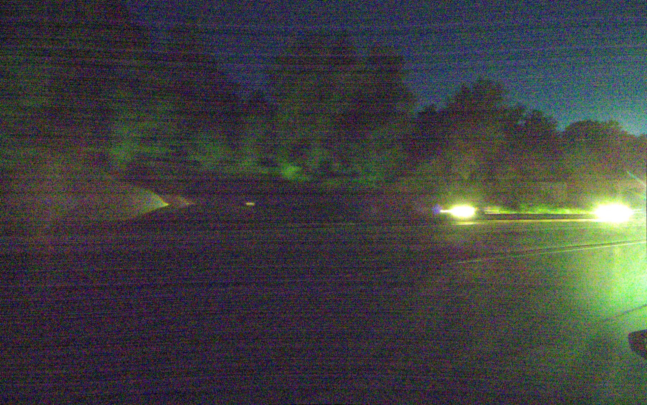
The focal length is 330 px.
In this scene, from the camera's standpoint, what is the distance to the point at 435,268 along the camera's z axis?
792 cm

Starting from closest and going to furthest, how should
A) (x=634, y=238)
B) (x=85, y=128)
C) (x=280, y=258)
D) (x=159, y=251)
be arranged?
(x=159, y=251) → (x=280, y=258) → (x=634, y=238) → (x=85, y=128)

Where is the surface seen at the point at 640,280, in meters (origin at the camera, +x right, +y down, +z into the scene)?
(6.82, 1.58, 7.20)

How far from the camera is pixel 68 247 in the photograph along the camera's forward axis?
221 inches

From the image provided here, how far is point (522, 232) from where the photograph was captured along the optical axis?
626 inches

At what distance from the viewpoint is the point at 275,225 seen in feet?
25.1

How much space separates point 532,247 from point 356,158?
21.9 meters

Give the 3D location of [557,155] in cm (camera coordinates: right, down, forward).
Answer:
(4718, -979, 6768)

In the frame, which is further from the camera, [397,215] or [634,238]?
[634,238]

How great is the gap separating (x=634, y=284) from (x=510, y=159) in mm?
50167

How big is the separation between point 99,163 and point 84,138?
239cm

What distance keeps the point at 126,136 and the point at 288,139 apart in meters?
12.2

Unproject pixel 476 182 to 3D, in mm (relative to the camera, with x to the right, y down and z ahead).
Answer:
(18479, -2673, 40554)

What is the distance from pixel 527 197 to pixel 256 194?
147 feet

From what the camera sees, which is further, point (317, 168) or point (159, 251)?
point (317, 168)

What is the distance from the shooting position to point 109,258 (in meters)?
5.97

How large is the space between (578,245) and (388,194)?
995cm

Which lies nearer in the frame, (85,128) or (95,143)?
(95,143)

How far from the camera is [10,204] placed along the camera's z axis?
5.84 meters

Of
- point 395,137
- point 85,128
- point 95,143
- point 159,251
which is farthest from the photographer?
point 395,137

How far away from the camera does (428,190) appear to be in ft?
121

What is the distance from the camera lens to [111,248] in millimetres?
5953

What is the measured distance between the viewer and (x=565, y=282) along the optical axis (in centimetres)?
687
